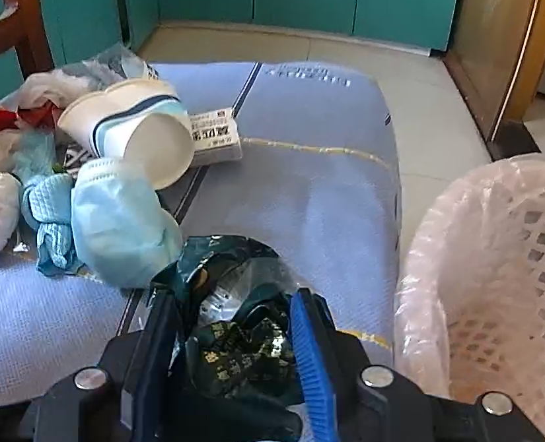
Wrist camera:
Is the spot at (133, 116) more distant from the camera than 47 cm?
no

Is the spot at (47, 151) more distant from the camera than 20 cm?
yes

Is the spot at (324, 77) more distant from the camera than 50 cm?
no

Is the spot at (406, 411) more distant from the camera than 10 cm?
no

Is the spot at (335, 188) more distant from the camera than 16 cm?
yes

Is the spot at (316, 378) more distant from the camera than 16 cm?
no

